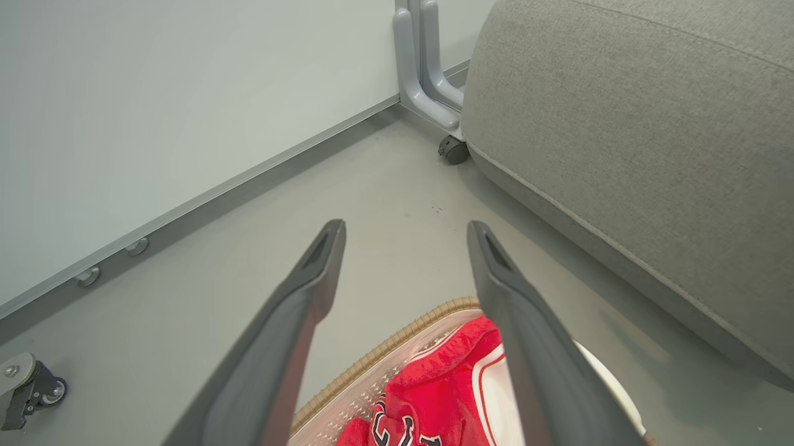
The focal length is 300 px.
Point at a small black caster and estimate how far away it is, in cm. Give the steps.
Location: (453, 150)
Edges: (443, 139), (464, 161)
Apparent span = √((464 - 443)² + (161 - 139)²) = 30 px
Actual span ≈ 6.1 cm
Depth = focal length × actual span / apparent span = 300 × 6.1 / 30 = 61.0 cm
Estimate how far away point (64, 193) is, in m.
0.38
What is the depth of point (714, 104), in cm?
22.4
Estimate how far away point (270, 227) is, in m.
0.55
